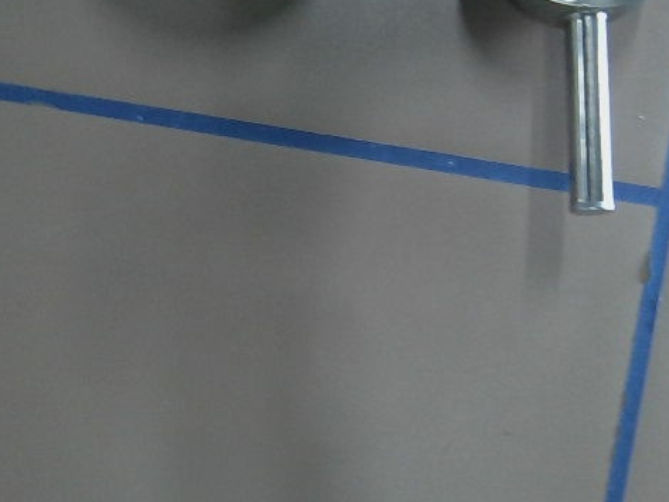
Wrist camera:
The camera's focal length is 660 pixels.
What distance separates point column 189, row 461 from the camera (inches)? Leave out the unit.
14.1

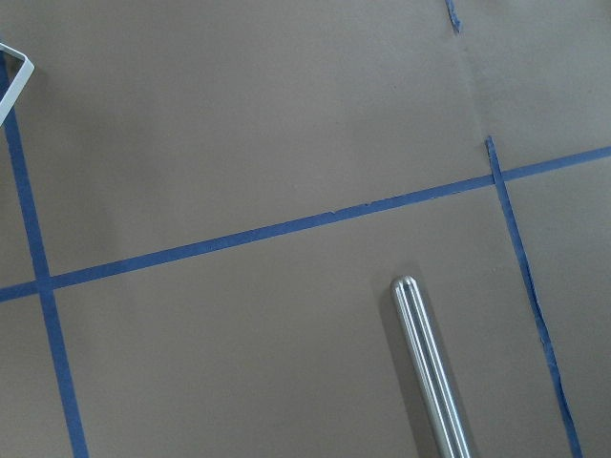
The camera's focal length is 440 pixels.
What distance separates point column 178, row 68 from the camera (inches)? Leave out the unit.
14.7

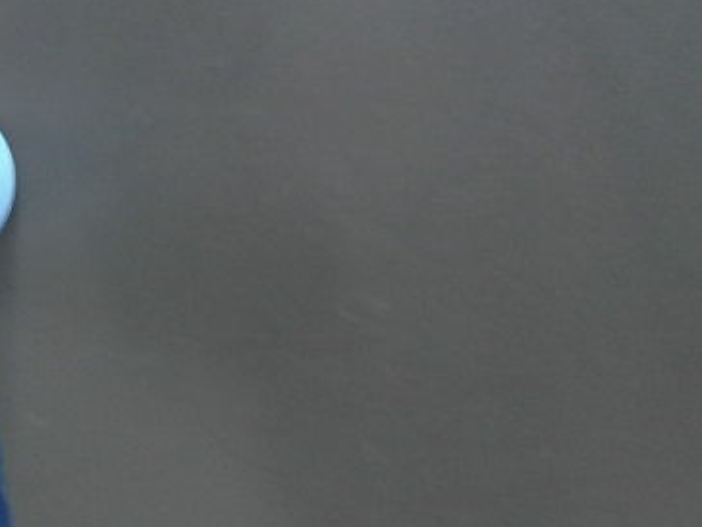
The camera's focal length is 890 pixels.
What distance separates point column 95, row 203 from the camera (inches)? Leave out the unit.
11.7

